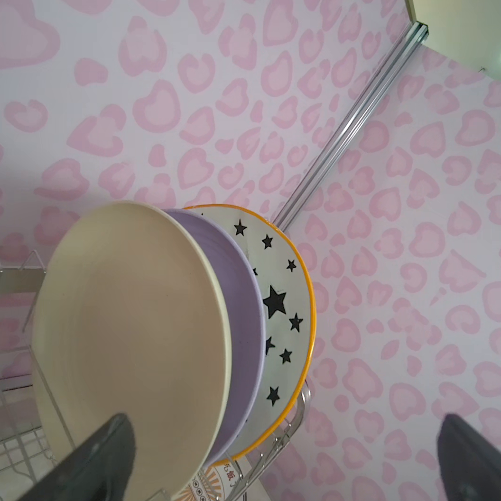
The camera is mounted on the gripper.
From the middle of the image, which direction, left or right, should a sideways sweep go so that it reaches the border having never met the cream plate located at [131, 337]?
right
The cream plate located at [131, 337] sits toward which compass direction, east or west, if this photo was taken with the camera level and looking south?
east
